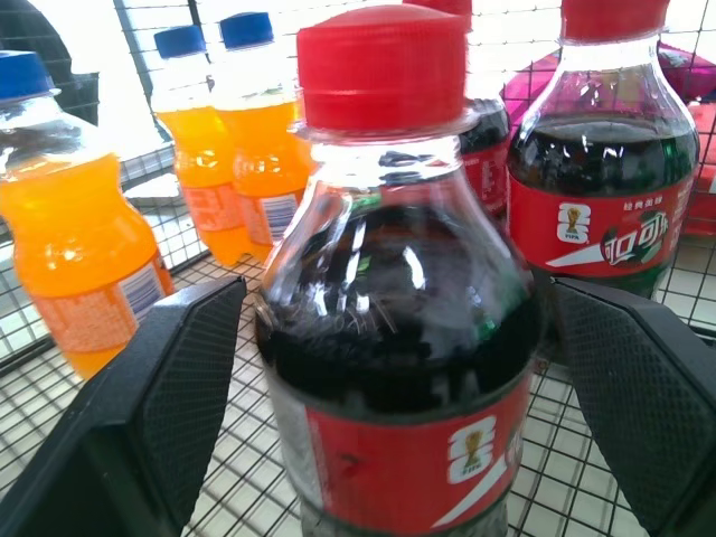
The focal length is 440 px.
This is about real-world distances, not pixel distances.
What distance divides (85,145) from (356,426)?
0.185m

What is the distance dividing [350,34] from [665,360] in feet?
0.215

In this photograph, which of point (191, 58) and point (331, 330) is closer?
point (331, 330)

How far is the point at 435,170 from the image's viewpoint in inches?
3.03

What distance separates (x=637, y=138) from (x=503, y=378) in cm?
11.9

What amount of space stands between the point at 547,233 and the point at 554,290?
0.083 metres

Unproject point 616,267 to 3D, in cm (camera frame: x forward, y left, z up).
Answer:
(16.9, -10.2, -0.1)

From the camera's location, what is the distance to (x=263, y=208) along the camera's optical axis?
0.281 meters

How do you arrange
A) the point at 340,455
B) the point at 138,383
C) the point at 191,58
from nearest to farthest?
the point at 138,383 → the point at 340,455 → the point at 191,58

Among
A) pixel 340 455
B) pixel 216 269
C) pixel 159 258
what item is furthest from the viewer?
pixel 216 269

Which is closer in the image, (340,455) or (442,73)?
(442,73)

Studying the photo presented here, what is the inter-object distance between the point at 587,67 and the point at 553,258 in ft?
0.231

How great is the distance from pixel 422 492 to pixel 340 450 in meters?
0.019

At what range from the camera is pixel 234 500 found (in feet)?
0.613

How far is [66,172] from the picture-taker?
0.190m

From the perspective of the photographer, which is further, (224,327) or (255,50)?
(255,50)

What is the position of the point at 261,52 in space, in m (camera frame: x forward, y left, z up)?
(0.249, 0.052, 0.122)

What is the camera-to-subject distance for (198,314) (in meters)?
0.075

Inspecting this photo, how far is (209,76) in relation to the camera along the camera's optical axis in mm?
293

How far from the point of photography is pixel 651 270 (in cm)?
17.2

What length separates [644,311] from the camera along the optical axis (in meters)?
0.073

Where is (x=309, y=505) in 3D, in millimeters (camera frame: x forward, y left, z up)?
(101, 10, -55)

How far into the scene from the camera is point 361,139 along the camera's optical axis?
0.068 m
